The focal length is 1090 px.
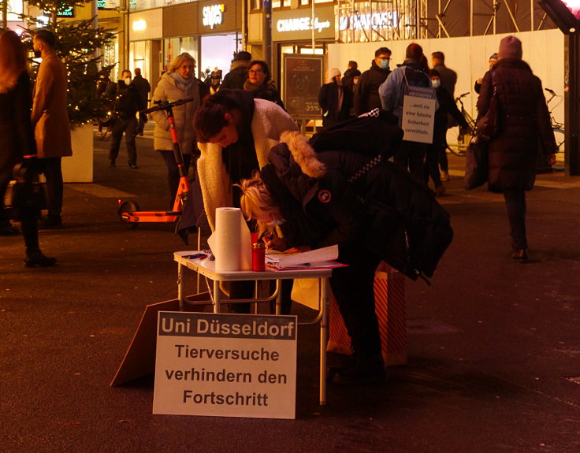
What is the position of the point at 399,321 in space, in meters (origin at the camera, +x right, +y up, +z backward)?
(0.63, -0.55, -6.27)

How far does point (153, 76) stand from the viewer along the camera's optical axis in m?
55.2

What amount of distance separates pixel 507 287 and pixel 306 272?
368 centimetres

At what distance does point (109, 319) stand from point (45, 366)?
1.25 meters

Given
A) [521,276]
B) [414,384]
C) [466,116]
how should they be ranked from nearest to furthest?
[414,384] → [521,276] → [466,116]

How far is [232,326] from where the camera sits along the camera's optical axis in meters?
5.25

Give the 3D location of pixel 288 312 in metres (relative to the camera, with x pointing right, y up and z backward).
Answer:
(-0.01, -0.55, -6.99)

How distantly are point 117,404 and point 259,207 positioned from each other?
125 centimetres

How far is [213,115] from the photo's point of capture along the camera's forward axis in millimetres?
5852

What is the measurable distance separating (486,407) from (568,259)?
4.62 meters

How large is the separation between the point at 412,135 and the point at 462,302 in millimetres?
5603

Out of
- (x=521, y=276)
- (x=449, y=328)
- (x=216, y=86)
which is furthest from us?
(x=216, y=86)

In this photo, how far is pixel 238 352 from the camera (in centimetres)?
527

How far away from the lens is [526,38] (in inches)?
832

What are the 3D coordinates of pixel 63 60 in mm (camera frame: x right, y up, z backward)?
(-3119, 2289, -14945)

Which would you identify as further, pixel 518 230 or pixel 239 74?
pixel 239 74

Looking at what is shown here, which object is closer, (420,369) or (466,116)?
(420,369)

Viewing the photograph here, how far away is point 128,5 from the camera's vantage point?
53094mm

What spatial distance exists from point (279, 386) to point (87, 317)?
2.58m

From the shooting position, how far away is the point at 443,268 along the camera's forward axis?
947cm

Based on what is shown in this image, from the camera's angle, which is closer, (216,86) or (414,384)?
(414,384)

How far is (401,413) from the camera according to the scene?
5438 millimetres

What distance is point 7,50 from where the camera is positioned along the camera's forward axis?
32.0 ft
